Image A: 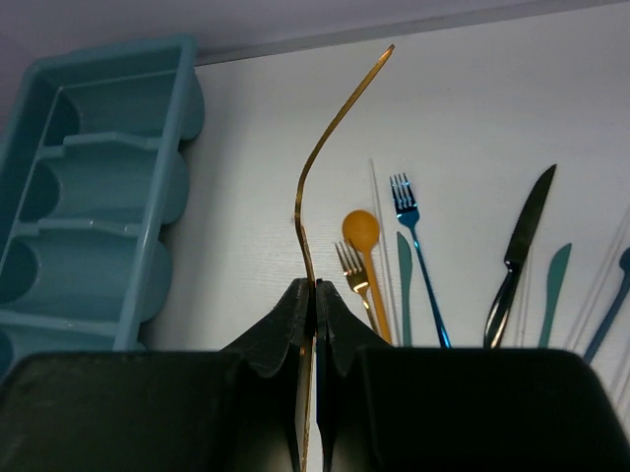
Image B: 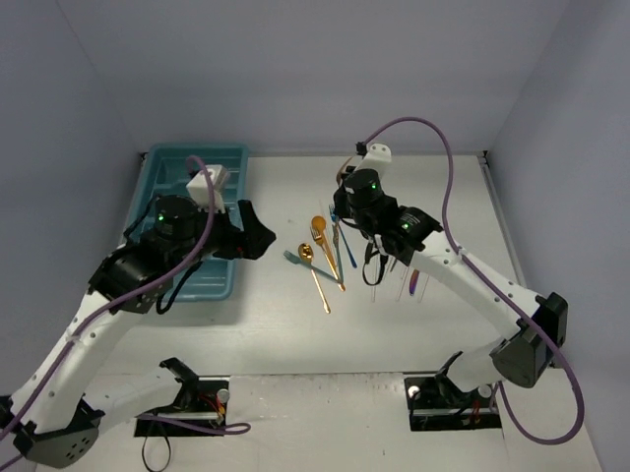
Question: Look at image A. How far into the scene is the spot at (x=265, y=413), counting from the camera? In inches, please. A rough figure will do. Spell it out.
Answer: two inches

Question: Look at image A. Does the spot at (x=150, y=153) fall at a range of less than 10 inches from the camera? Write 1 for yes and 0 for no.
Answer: 0

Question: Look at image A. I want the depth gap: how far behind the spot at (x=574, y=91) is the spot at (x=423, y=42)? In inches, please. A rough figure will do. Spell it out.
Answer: three inches

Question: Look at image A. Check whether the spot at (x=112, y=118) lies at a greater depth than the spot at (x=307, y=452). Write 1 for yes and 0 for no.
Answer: 1

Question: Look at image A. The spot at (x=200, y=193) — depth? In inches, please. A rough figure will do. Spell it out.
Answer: twenty-one inches

